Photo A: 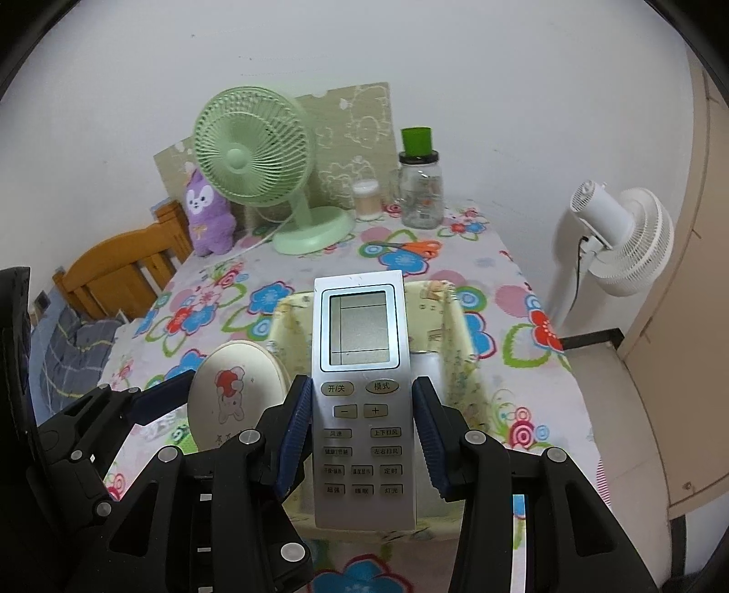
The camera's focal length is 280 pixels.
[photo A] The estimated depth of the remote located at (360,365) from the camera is 12cm.
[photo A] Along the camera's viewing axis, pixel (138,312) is 82cm out.
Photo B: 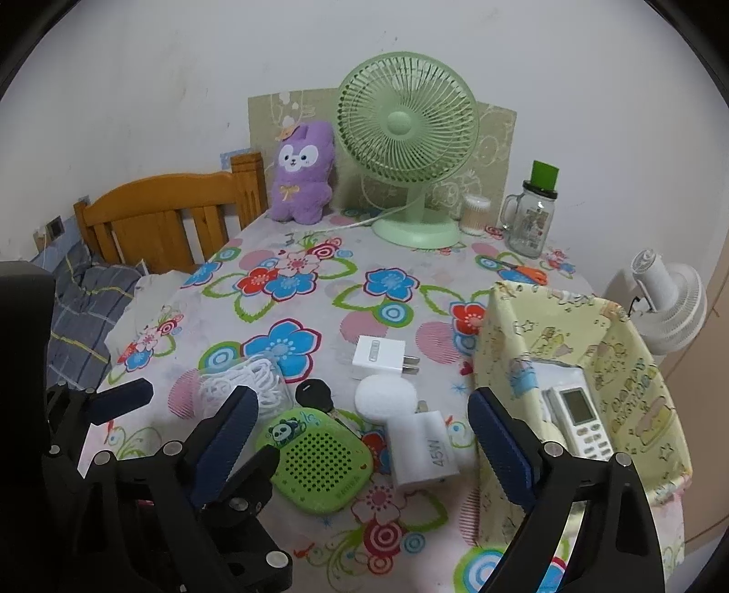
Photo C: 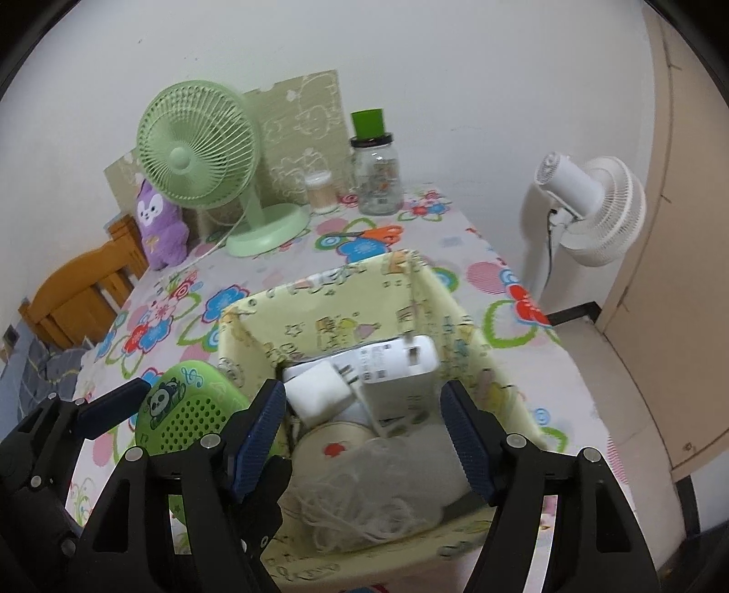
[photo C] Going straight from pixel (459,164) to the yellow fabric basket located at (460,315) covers 55cm.
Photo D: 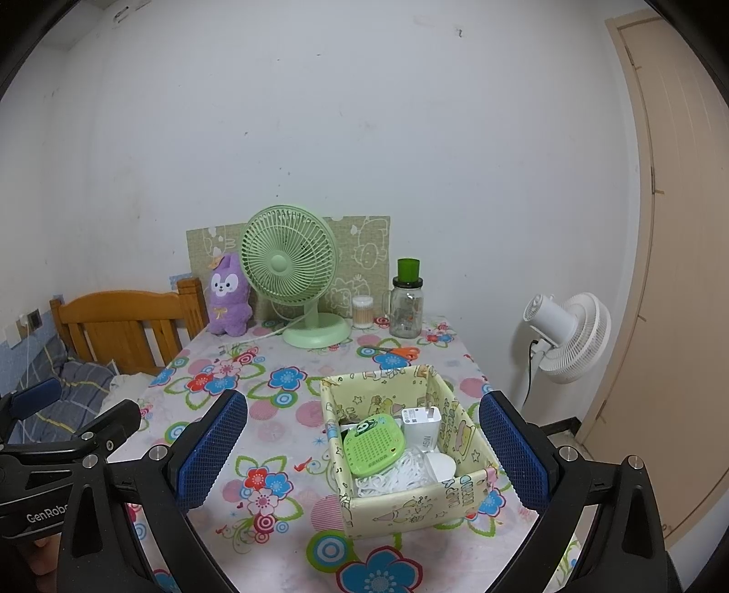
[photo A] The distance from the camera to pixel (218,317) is 41cm.
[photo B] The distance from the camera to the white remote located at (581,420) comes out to 18cm.
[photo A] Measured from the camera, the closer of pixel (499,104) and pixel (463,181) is pixel (499,104).
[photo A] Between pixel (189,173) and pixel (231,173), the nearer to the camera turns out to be pixel (231,173).
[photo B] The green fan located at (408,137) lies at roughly 32cm from the camera.
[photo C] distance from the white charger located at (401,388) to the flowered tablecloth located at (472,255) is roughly 26cm
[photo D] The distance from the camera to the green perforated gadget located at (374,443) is 29cm.
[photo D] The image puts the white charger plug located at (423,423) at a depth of 30cm.
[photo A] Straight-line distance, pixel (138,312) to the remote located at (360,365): 110cm.
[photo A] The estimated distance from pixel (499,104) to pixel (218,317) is 69cm.
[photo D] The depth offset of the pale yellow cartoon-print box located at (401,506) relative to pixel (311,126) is -40cm.
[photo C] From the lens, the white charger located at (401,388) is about 16cm away.
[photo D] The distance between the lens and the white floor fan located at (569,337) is 63cm.
